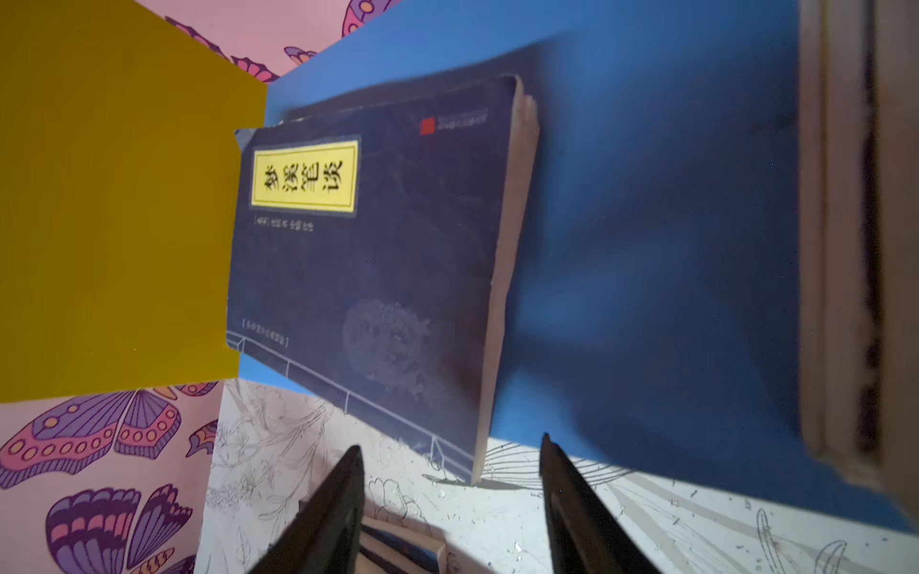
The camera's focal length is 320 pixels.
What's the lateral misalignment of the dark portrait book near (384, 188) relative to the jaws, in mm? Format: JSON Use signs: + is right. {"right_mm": -26}
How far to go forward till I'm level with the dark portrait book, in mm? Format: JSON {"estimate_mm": 77}
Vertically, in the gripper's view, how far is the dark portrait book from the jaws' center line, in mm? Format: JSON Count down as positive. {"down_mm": -58}
